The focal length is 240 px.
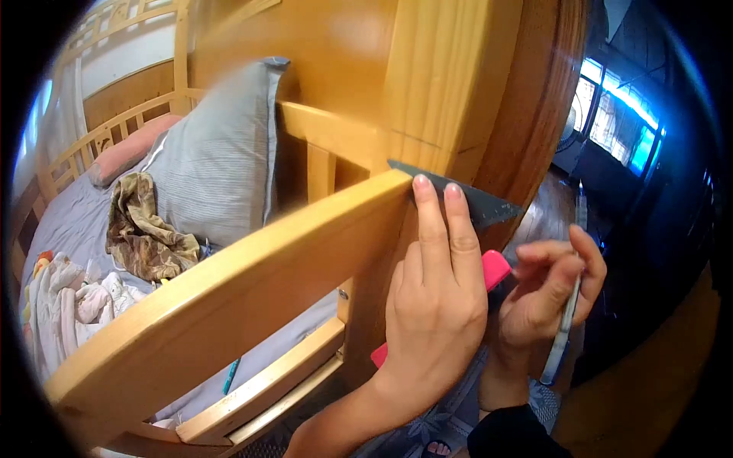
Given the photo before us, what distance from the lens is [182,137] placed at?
1.442ft

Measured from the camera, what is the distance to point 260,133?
0.367 meters

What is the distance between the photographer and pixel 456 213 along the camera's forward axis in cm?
14.8

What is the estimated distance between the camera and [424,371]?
0.448 ft

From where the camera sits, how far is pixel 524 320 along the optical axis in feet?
0.464

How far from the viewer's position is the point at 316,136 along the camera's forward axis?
0.346 m

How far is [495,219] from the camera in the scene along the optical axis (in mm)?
145
